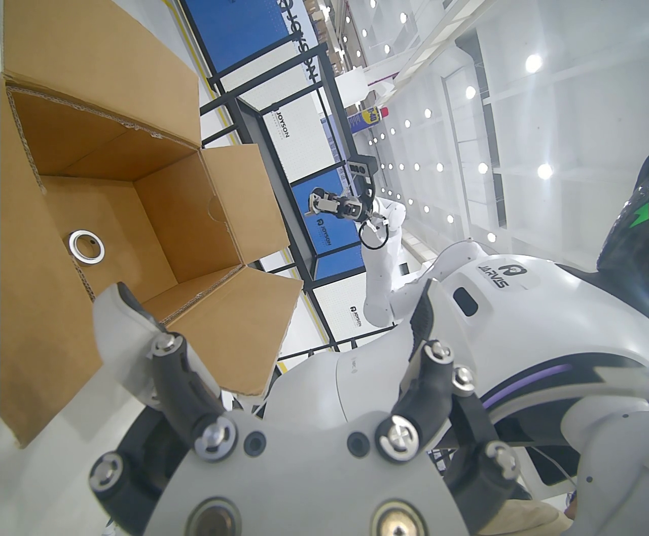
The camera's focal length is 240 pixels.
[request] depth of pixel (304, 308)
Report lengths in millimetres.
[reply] about 3554 millimetres
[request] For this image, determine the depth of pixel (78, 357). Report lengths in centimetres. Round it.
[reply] about 15 centimetres
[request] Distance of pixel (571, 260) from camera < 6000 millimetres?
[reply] yes
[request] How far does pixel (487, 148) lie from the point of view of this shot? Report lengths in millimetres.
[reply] about 4270 millimetres
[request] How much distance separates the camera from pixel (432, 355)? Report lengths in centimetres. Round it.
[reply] about 8 centimetres
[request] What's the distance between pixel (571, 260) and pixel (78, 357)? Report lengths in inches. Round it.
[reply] about 225 inches
